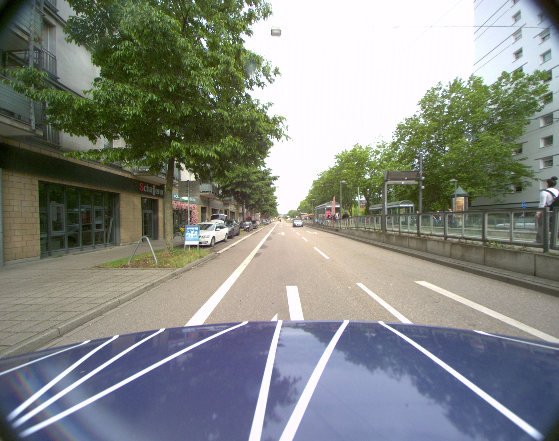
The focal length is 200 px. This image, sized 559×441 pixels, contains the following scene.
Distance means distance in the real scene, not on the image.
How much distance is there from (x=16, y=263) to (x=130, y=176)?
21.5 feet

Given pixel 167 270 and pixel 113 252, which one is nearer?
pixel 167 270

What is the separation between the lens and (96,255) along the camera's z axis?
893cm

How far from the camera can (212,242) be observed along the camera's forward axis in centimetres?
1172

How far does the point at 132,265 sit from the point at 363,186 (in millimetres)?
41390

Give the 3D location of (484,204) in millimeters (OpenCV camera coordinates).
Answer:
(34549, -3082, 33333)

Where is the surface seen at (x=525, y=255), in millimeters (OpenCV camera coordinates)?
(5365, 719, 4292)

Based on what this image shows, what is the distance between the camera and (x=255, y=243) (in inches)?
545

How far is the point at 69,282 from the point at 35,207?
4439 millimetres

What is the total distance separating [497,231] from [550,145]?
2511cm

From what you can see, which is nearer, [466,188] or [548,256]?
[548,256]

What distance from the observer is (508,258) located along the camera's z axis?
4552mm

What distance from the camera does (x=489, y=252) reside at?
5.05 metres

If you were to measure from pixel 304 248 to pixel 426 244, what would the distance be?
562cm

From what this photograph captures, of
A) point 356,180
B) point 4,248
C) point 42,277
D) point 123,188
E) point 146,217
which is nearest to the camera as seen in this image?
point 42,277

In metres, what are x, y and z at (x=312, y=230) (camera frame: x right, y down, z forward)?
(4.29, 1.00, 26.40)

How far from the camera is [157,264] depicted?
6.97m

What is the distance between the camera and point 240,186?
82.3ft

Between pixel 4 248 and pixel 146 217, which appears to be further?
pixel 146 217

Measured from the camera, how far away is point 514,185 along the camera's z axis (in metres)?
29.2

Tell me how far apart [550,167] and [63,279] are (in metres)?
46.0

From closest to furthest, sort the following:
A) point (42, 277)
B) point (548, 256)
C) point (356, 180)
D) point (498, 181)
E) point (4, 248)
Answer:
point (548, 256) → point (42, 277) → point (4, 248) → point (498, 181) → point (356, 180)

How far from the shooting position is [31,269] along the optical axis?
21.4 ft
